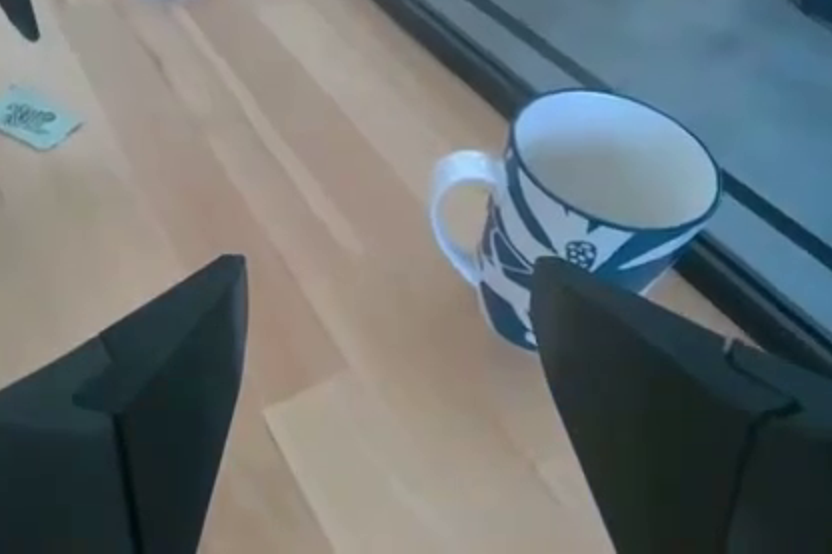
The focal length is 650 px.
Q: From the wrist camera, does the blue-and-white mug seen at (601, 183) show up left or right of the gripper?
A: Right.
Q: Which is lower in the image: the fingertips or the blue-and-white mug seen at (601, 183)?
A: The fingertips.
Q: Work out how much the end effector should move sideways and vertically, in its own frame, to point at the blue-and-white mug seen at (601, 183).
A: Right by 0.119 m / down by 0.048 m.
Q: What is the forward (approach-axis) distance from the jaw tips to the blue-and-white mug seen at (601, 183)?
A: 0.196 m.
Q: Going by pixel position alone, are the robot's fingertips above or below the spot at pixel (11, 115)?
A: Below.
